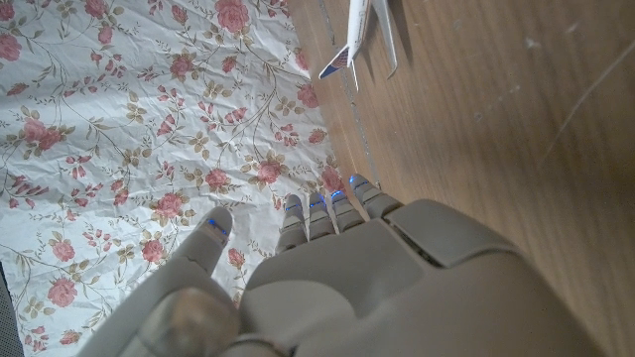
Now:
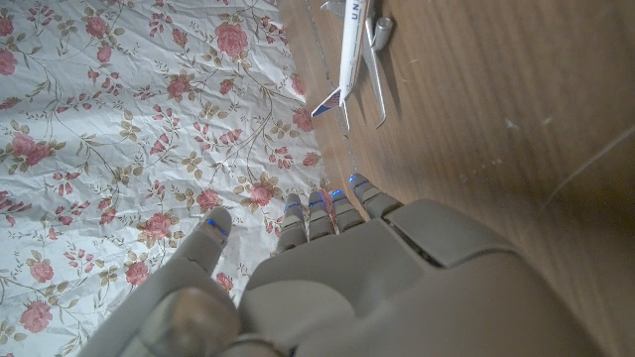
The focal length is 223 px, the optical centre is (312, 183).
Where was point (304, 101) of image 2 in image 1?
[308, 77]
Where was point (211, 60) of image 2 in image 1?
[213, 38]
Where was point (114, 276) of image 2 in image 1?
[131, 254]
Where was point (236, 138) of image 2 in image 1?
[241, 116]
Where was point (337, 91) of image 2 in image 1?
[345, 49]
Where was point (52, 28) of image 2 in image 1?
[51, 10]
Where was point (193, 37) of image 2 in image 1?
[193, 13]
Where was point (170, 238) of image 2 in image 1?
[181, 217]
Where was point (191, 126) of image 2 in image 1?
[197, 106]
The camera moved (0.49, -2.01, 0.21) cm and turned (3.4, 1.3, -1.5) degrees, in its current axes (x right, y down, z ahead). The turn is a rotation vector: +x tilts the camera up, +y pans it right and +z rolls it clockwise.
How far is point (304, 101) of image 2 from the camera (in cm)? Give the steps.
Same point in image 1: (308, 77)
Lens distortion: small, but non-square pixels can throw off triangulation
Estimated depth: about 58.0 cm
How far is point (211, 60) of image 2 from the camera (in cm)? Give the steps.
Same point in image 1: (213, 38)
Lens distortion: small, but non-square pixels can throw off triangulation
Estimated depth: about 57.2 cm
